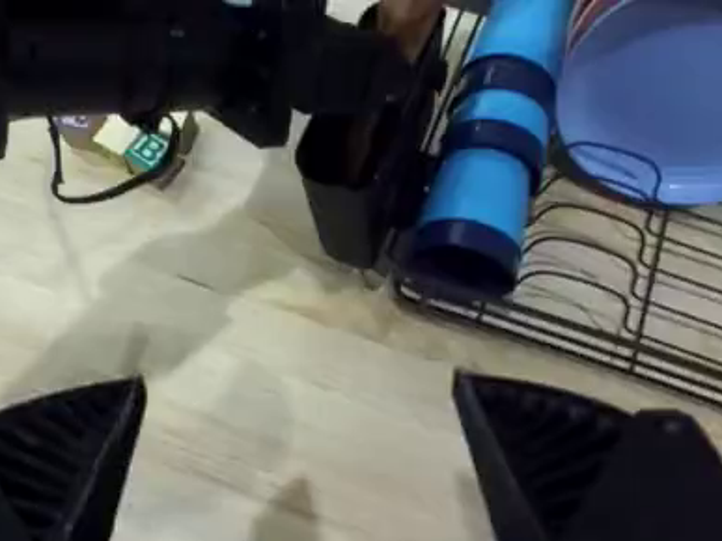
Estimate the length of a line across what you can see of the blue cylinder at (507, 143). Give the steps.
Real size: about 6.5 cm
Edge pixels: (448, 130), (543, 152)
Size in the image = sqrt((543 - 448)^2 + (152 - 130)^2) = 98 px
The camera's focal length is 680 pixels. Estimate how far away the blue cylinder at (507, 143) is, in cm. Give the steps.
Depth = focal length * real size / size in the image = 680 * 6.5 / 98 = 45.1 cm
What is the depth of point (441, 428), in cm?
48.5
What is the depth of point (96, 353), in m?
0.513
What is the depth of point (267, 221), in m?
0.543
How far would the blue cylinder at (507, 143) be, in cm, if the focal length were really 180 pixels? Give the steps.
Depth = focal length * real size / size in the image = 180 * 6.5 / 98 = 11.9 cm
